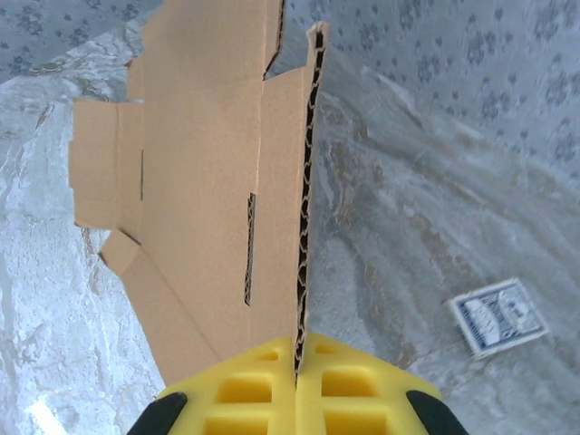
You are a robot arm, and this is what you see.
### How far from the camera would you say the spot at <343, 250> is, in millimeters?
436 mm.

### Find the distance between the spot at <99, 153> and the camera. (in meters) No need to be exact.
0.38 m.

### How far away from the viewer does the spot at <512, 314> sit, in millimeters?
382 mm.

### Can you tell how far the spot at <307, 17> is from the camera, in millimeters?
658 mm.

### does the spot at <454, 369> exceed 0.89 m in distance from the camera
No.

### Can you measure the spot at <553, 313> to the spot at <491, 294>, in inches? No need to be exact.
3 in.

